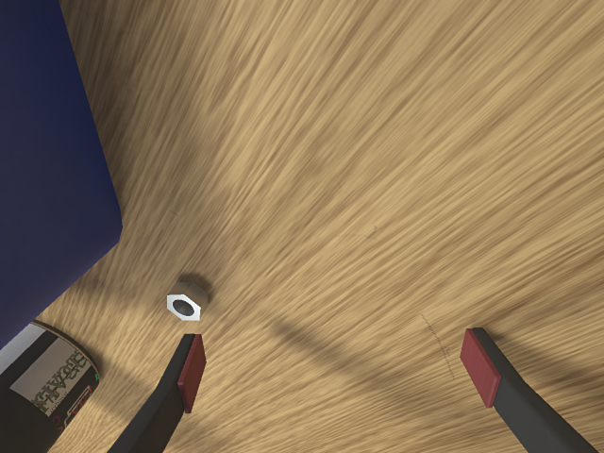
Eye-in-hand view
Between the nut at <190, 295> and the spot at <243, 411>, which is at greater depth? the spot at <243, 411>
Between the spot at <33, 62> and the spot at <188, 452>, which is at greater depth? the spot at <188, 452>
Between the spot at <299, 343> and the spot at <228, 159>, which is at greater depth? the spot at <299, 343>
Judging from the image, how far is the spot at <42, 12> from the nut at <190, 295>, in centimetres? 10.9 cm
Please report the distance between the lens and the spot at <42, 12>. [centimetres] 10.1 cm
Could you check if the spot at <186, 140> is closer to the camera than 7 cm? no
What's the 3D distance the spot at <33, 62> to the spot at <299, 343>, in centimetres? 14.3 cm
